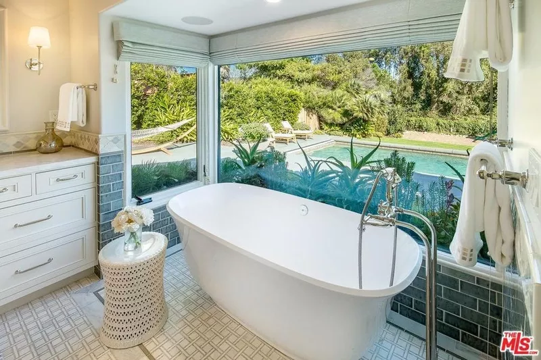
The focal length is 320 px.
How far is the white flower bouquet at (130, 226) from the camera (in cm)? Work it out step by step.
Edges: (132, 205), (132, 251)
Physical size ≈ 30.2 cm
Apparent size = 251 − 205 = 46 px
Distance = focal length × physical size ÷ apparent size = 320 × 30.2 ÷ 46 = 210.1 cm
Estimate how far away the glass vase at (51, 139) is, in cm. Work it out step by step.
Edges: (49, 121), (49, 153)
Physical size ≈ 27.1 cm
Apparent size = 153 − 121 = 32 px
Distance = focal length × physical size ÷ apparent size = 320 × 27.1 ÷ 32 = 271.0 cm
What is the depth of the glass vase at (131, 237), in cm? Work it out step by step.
Edges: (139, 226), (139, 249)
Physical size ≈ 15.6 cm
Apparent size = 249 − 226 = 23 px
Distance = focal length × physical size ÷ apparent size = 320 × 15.6 ÷ 23 = 217.0 cm
